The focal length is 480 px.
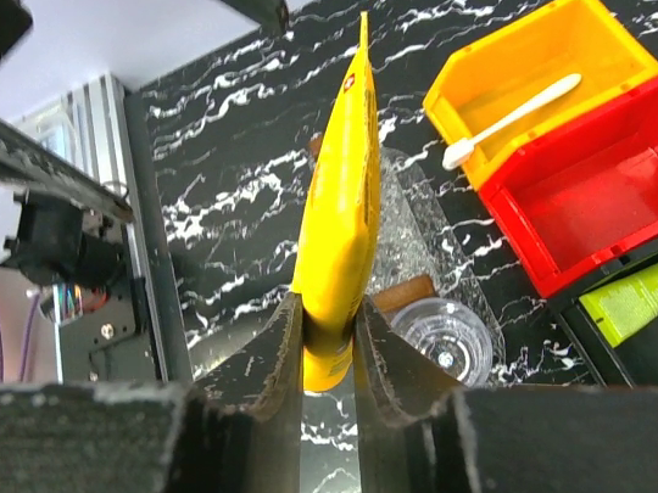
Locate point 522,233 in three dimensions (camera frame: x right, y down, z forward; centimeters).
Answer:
(17.5, -1.2, 42.9)

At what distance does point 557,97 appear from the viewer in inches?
19.54

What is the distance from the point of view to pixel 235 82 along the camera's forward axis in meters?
0.640

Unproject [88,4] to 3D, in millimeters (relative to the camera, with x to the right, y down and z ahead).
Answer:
(-310, -312, 612)

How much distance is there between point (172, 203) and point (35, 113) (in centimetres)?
32.0

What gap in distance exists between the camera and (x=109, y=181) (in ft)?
2.089

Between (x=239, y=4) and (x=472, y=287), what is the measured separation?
37.6cm

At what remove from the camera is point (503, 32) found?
454mm

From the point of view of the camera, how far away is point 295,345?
101 mm

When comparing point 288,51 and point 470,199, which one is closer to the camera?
point 470,199

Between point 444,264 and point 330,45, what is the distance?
328 millimetres

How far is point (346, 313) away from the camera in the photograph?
11.7 cm

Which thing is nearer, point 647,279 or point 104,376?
point 647,279

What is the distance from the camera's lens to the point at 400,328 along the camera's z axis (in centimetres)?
39.6

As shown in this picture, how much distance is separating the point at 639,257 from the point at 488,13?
353 mm

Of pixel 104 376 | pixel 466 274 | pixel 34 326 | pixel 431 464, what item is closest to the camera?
pixel 431 464

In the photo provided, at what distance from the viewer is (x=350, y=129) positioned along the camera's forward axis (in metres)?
0.088

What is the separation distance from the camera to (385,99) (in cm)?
56.4

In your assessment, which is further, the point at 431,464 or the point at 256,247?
the point at 256,247

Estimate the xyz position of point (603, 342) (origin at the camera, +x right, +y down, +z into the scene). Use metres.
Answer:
(0.221, 0.077, 0.377)

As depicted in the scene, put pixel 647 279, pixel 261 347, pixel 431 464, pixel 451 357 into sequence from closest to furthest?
pixel 431 464
pixel 261 347
pixel 647 279
pixel 451 357

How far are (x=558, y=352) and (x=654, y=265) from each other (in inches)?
4.27

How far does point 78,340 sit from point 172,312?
4.93 inches
